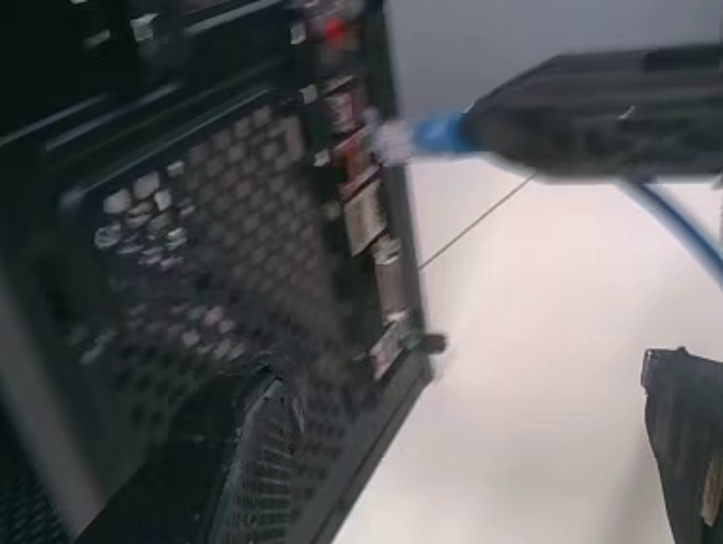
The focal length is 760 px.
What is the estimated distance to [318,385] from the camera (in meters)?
0.271

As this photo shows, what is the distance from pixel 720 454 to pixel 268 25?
18.8 cm

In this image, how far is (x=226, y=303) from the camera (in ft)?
0.716

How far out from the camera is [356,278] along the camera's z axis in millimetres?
291

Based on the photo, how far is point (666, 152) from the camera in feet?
0.552

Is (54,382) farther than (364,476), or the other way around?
(364,476)

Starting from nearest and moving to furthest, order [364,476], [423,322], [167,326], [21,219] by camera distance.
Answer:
[21,219]
[167,326]
[364,476]
[423,322]

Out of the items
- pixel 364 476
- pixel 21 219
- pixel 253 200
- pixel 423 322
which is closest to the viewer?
pixel 21 219

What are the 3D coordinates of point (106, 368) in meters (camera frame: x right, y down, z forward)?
(-0.058, 0.022, 0.177)

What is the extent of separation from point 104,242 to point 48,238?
0.015 meters

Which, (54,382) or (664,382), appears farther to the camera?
(54,382)

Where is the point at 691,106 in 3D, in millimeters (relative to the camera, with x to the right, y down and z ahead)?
(72, -36, 162)

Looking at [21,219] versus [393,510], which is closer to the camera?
[21,219]

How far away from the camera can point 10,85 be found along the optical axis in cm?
15.3

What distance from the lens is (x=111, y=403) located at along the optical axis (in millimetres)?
179

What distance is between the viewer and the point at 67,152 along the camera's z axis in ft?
0.542

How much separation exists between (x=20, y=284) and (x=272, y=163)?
0.095 m

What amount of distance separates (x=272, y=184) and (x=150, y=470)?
0.167m

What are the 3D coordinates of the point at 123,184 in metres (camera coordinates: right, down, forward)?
(-0.054, -0.020, 0.180)

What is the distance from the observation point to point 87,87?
6.65 inches

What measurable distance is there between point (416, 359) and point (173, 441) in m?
0.277

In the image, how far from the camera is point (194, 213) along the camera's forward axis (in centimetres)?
20.3

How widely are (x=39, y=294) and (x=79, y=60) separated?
5.0 cm
